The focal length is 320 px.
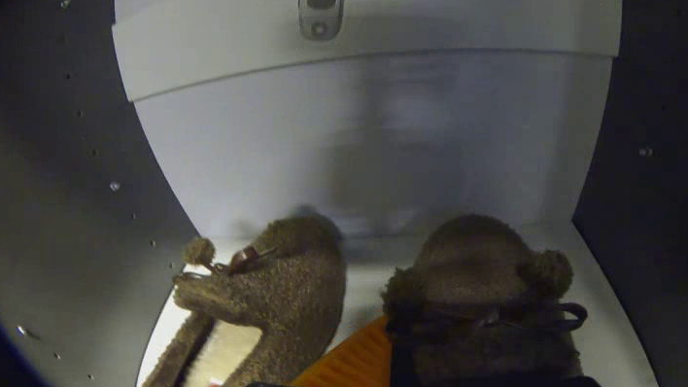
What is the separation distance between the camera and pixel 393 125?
0.186 meters

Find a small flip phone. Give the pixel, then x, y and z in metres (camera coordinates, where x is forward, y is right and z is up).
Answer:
[322,4], at (0.138, -0.018, 0.110)

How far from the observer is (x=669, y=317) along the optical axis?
0.095 m

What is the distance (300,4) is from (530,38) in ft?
0.417

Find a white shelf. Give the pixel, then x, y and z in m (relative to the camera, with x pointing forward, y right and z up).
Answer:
(471, 14), at (0.130, 0.060, 0.107)

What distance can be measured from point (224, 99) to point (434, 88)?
12.9 centimetres

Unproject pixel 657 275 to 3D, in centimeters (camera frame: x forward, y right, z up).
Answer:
(11.2, 17.6, -6.1)

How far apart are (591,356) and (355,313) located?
15.5cm

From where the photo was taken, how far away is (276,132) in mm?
199

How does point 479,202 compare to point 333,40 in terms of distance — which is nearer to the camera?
point 333,40

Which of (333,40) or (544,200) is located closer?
(333,40)

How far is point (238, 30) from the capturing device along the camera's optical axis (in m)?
0.153

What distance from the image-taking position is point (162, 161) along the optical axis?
0.227 m

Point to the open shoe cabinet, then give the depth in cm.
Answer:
(374, 145), 19.7 cm

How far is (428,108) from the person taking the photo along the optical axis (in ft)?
0.573

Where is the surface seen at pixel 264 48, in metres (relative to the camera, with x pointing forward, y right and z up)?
(0.160, -0.049, 0.091)

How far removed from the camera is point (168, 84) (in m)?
0.179

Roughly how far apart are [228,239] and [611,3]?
35.7 cm

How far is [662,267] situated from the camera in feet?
0.355
